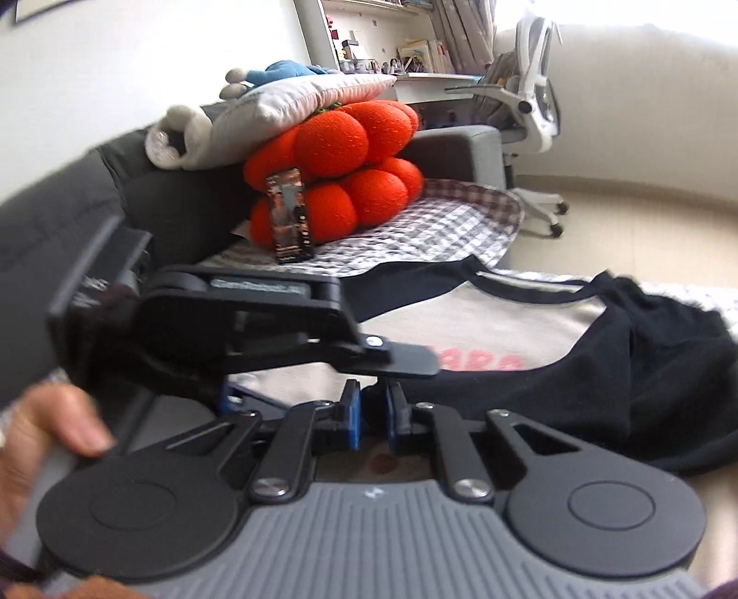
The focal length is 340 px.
Operator: How far away from the viewer does pixel 632,350 sit? (Unit: centimeters)
Robot: 19.3
Operator: Which one is less deep in the scene, pixel 482,359 or pixel 265,49?
Robot: pixel 482,359
Operator: Quick one: depth of pixel 583,49? (Unit: centimeters)
Robot: 127.1
Operator: Pixel 209,531 — depth? (Unit: centimeters)
Robot: 4.1
Operator: hey which is further back, pixel 405,296 or pixel 621,164
Robot: pixel 621,164
Operator: How far is pixel 265,49 away from pixel 405,296? (Unit: centimeters)
Robot: 127.8
